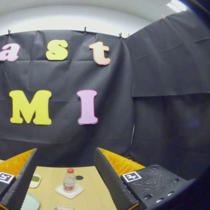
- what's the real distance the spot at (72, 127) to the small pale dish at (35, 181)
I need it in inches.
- 20.6 inches
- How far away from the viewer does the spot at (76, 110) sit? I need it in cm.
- 80.9 centimetres
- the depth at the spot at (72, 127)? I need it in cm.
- 79.3 centimetres
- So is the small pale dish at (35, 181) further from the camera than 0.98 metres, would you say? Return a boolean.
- false
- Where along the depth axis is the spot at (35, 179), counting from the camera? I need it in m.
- 0.425 metres
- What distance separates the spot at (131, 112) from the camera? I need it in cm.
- 95.9 centimetres
